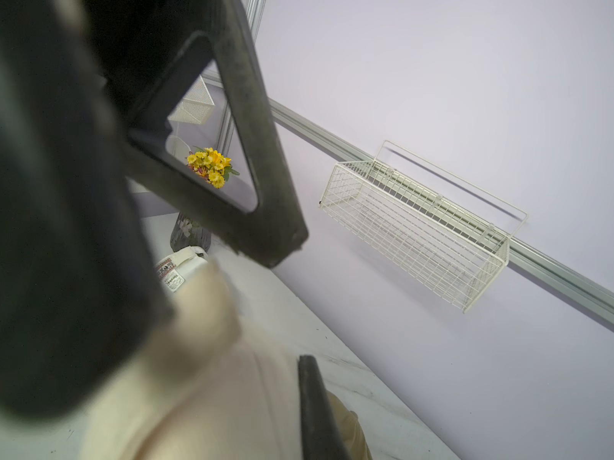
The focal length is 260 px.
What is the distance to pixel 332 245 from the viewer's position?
25.90 inches

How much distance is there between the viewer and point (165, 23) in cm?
6.8

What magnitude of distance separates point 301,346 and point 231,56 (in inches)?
23.98

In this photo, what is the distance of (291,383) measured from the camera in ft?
0.258

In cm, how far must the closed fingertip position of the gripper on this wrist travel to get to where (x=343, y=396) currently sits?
52.7

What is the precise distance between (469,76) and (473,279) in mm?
327

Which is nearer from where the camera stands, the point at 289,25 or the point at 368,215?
the point at 368,215

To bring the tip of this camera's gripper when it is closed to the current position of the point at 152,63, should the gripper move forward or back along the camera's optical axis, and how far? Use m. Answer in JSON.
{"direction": "back", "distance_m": 0.025}

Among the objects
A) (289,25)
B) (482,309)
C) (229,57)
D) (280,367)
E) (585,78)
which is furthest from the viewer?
(289,25)

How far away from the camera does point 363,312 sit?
63.8 cm

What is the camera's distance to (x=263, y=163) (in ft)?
0.204

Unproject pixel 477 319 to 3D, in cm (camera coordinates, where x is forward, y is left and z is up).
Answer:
(49.7, -31.5, -15.5)

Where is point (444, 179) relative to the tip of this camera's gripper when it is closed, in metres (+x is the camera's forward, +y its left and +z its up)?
(0.387, -0.255, 0.136)

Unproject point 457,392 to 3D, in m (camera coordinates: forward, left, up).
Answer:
(0.541, -0.303, -0.305)

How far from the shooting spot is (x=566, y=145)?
0.386m

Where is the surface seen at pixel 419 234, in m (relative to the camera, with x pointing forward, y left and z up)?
(0.520, -0.221, -0.007)

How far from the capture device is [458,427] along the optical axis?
0.551 metres

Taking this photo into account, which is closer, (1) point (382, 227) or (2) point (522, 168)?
(2) point (522, 168)

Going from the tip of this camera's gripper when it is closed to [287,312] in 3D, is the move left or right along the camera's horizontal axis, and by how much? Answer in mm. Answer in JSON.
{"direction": "left", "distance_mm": 47}

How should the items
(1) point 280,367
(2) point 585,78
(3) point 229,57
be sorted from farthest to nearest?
(2) point 585,78 > (1) point 280,367 > (3) point 229,57

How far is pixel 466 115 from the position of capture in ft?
1.467

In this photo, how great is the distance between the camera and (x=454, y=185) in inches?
18.73

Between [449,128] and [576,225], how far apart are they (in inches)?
8.94

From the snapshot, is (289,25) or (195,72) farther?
(289,25)

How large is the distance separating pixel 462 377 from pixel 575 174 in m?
0.382

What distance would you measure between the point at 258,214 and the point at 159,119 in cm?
5.1

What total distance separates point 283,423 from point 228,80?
82 millimetres
